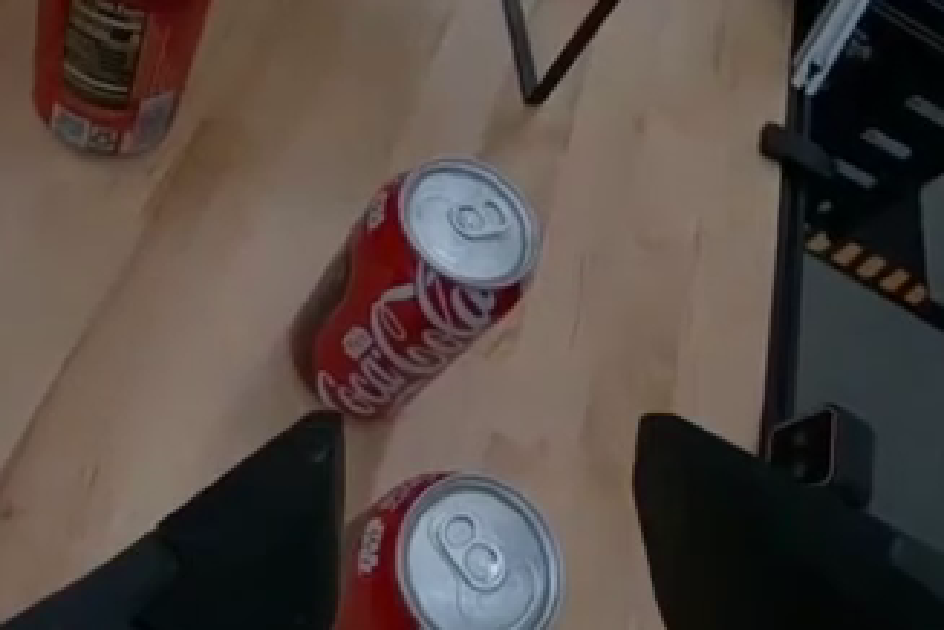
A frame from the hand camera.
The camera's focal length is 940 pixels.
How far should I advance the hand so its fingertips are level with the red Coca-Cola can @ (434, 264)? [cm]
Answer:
That'd be 20.7 cm.
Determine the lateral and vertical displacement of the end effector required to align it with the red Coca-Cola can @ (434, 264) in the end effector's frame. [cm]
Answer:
Move the gripper 0.3 cm to the left and 4.3 cm down.
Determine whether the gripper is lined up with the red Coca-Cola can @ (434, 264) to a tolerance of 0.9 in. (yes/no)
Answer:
No
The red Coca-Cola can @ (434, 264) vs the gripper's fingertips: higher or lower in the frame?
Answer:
The red Coca-Cola can @ (434, 264) is higher in the frame.
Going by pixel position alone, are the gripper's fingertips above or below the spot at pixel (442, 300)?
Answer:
In the image, the gripper's fingertips are below the spot at pixel (442, 300).
